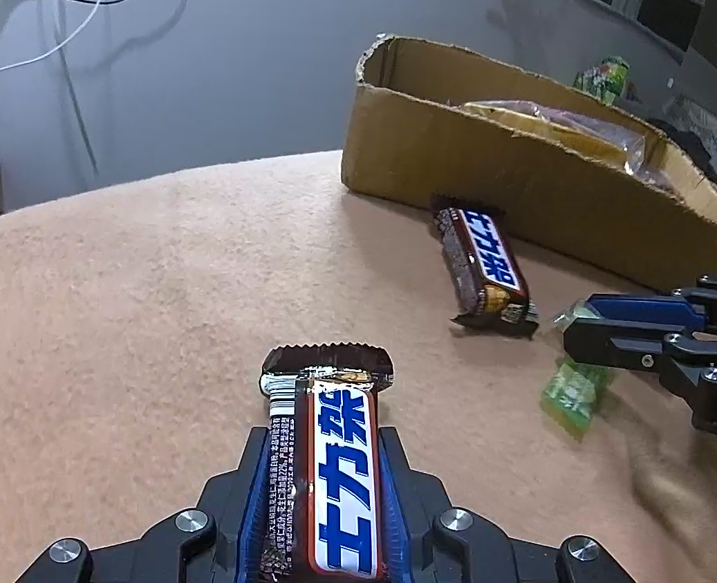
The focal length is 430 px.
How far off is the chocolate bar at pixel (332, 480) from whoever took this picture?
about 9 cm

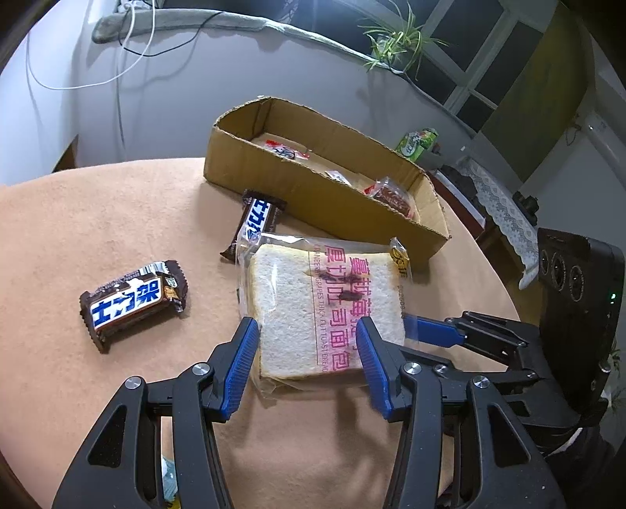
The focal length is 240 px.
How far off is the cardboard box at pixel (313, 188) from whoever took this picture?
about 20 cm

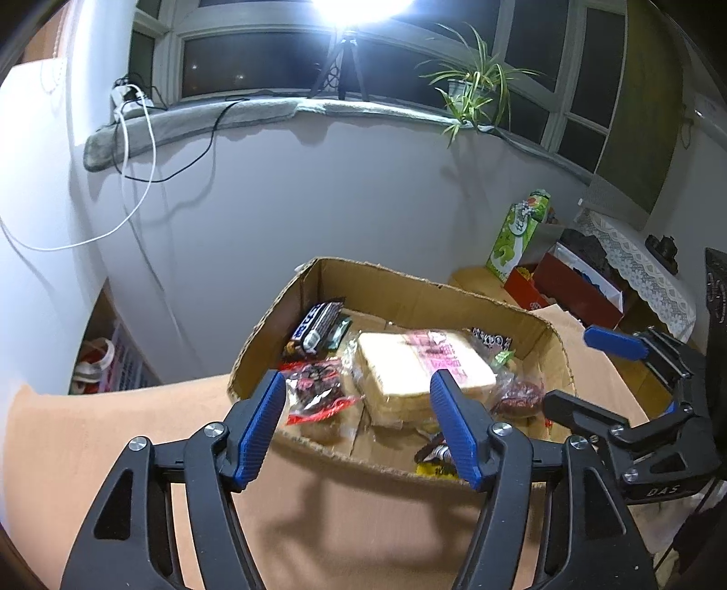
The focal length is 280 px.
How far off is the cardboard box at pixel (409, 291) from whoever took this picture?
about 26 cm

